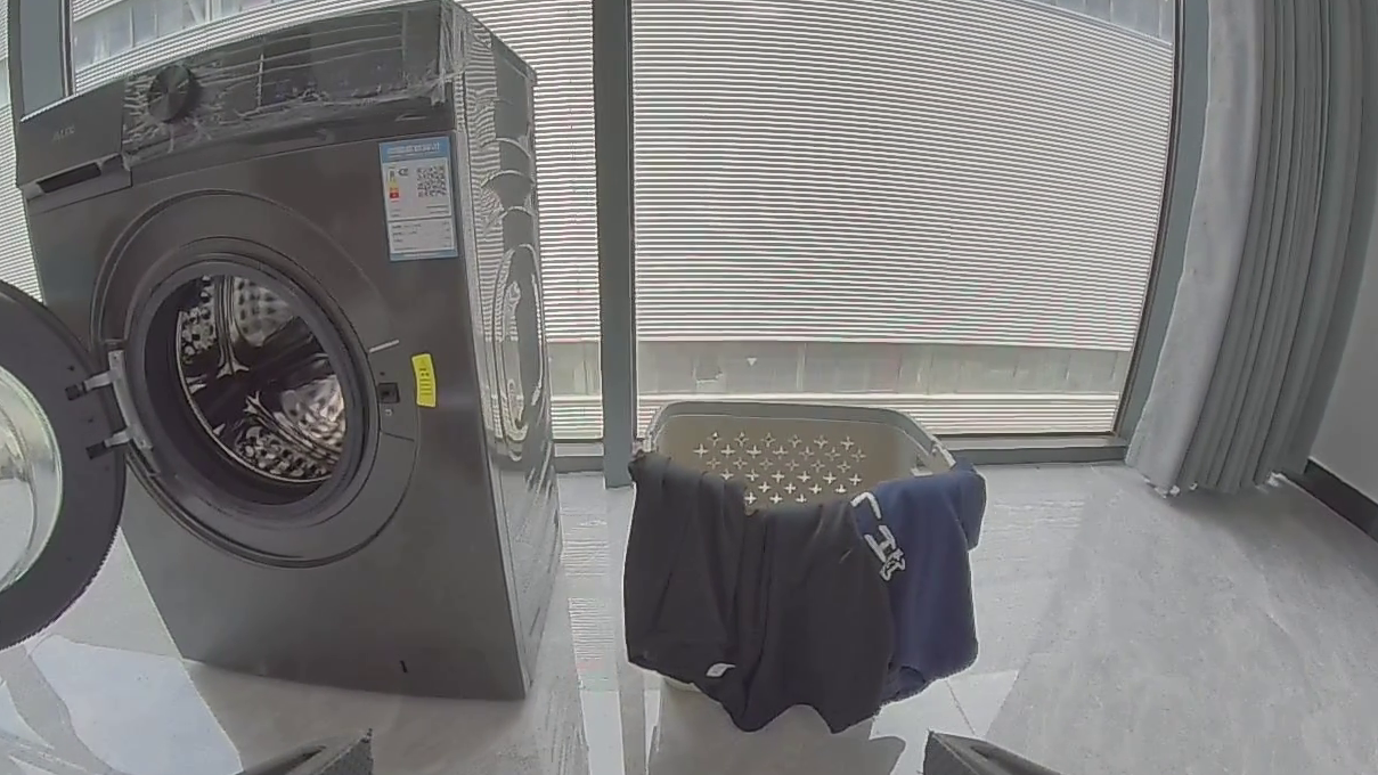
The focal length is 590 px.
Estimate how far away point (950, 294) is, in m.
1.324
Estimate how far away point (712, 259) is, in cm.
129.6
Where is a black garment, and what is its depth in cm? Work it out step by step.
Pixel: (764, 610)
Edge pixels: (625, 587), (888, 604)
Apparent span = sqrt((888 - 625)**2 + (604 - 587)**2) = 264 px
Real span ~ 29.4 cm
Depth = focal length * real span / apparent span = 590 * 29.4 / 264 = 65.7 cm
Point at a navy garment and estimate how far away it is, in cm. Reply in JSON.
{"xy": [916, 525], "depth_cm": 60.5}
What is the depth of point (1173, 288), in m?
1.221
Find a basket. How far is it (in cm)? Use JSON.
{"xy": [795, 453], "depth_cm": 87.8}
